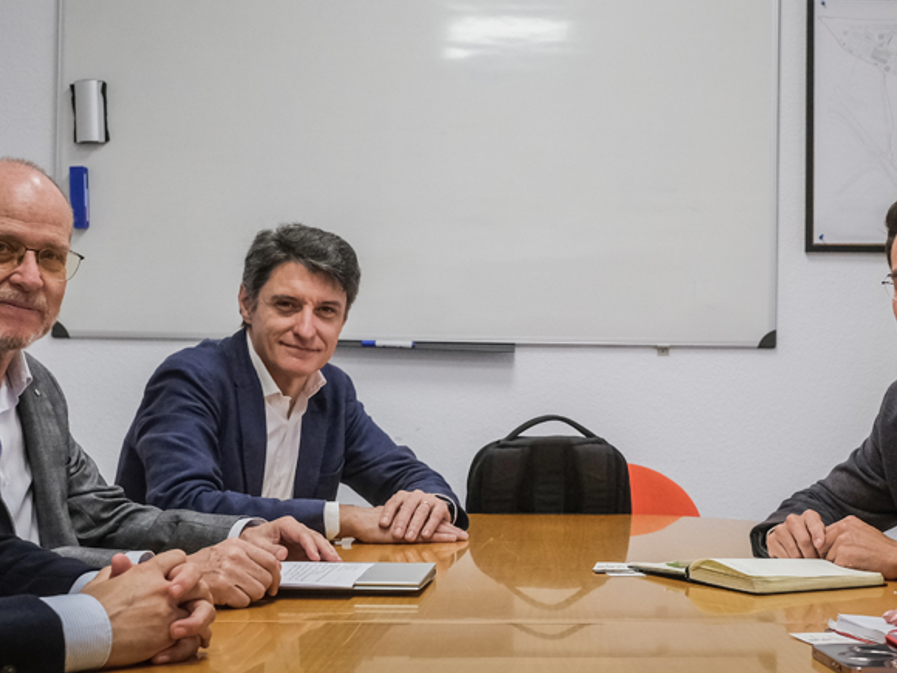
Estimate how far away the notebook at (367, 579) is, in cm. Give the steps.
Edges: (281, 576), (434, 578)
Actual size ≈ 23.0 cm
Size in the image = sqrt((434 - 281)^2 + (578 - 576)^2) = 153 px
Focal length ≈ 1150 px
Distance from the camera = focal length * actual size / size in the image = 1150 * 23.0 / 153 = 172.9 cm
